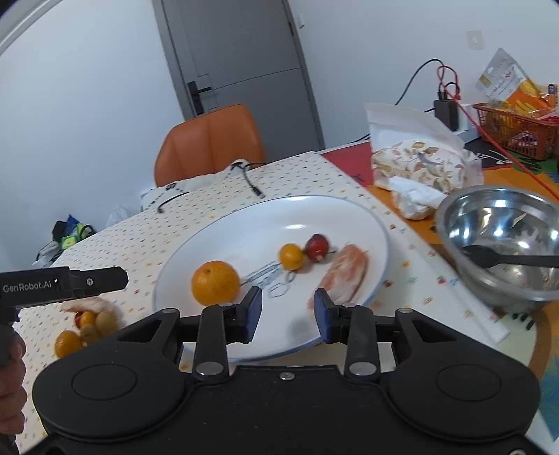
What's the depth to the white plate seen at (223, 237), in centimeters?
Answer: 28.9
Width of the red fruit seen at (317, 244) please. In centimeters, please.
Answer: 2.4
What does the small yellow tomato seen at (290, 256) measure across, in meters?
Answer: 0.024
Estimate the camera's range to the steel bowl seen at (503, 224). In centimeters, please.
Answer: 17.9
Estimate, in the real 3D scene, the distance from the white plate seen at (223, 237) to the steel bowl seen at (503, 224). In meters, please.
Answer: 0.292
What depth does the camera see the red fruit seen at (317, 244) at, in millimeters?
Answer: 231
